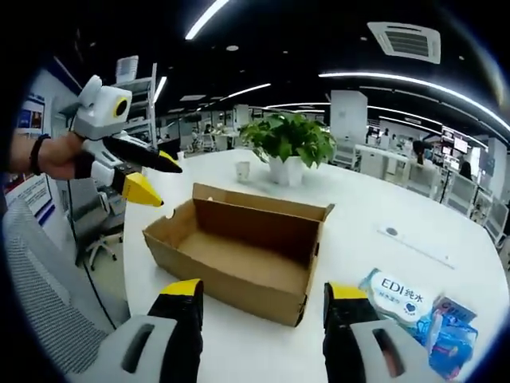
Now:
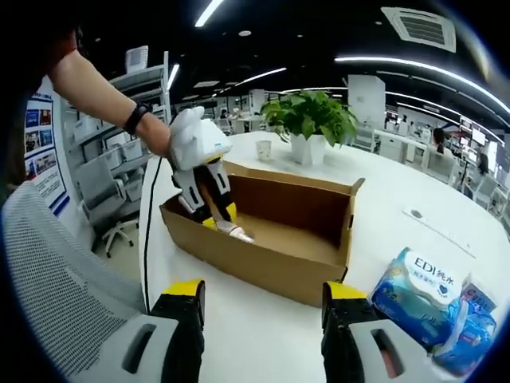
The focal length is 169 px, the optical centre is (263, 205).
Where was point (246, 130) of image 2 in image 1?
[229, 146]
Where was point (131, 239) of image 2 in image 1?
[114, 253]
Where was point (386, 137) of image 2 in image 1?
[367, 152]
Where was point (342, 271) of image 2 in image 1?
[302, 299]
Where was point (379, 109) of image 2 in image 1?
[361, 124]
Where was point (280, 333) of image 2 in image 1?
[254, 348]
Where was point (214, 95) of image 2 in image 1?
[199, 109]
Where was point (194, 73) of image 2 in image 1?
[180, 86]
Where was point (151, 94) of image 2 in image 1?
[138, 105]
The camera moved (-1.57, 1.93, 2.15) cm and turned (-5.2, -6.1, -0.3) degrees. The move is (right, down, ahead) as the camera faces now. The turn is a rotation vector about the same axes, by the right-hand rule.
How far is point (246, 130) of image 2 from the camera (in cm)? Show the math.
Same point in image 1: (229, 146)
Lens distortion: too large to triangulate
Depth ~ 555.1 cm
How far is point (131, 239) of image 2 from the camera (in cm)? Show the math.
Same point in image 1: (114, 253)
Lens distortion: too large to triangulate
Depth ~ 138.9 cm
